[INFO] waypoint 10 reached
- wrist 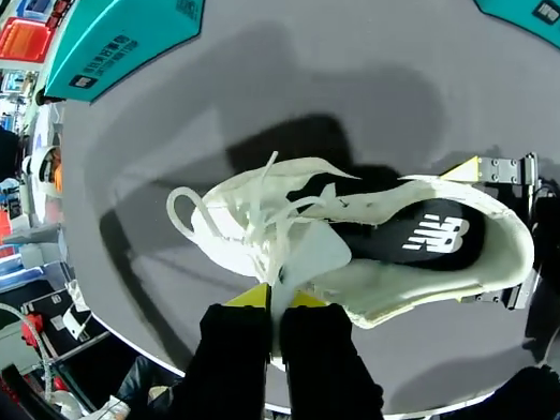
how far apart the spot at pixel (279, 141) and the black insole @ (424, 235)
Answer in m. 0.165 meters
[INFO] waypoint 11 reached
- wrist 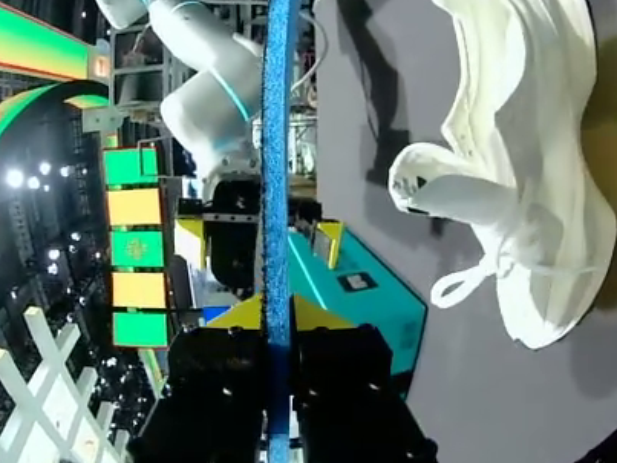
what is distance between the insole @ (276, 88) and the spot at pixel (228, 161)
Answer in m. 0.314 meters
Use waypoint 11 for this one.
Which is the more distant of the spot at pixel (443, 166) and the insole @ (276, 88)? the spot at pixel (443, 166)
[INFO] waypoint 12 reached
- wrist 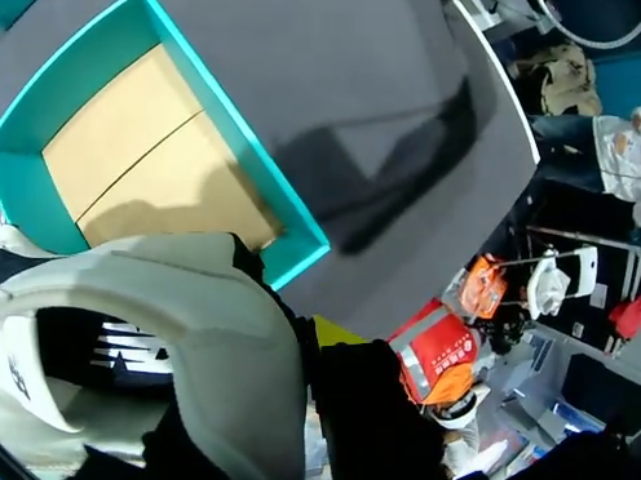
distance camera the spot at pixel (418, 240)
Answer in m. 0.468 meters
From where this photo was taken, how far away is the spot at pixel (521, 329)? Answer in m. 1.502 meters
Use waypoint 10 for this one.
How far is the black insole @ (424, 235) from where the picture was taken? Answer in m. 0.153 meters
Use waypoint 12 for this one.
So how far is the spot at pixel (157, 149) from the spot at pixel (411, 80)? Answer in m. 0.435 meters
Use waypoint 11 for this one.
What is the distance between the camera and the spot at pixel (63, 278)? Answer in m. 5.412 meters
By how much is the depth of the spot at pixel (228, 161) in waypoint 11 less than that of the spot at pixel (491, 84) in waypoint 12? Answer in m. 0.092 meters
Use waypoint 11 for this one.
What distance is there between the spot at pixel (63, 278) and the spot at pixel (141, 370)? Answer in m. 3.158 meters
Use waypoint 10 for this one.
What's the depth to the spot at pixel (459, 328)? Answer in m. 0.187 meters
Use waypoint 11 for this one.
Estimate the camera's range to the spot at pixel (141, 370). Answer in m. 7.054 meters
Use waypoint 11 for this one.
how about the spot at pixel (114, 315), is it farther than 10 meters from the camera nope
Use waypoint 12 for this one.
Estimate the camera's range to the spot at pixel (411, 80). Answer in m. 0.410 meters
